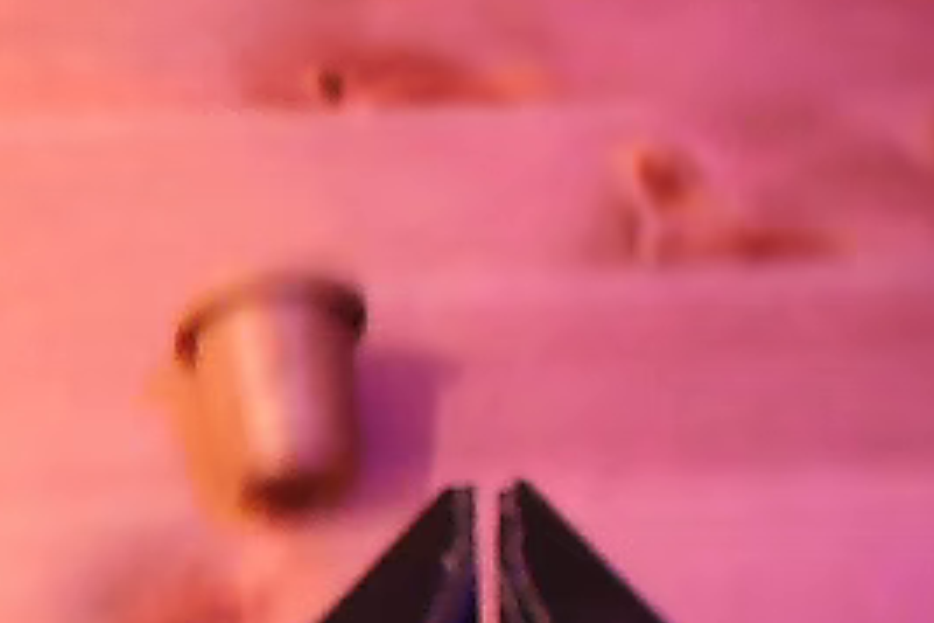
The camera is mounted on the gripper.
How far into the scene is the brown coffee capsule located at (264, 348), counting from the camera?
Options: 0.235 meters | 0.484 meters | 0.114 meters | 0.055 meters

0.235 meters

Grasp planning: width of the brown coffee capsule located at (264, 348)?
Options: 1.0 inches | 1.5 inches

1.0 inches

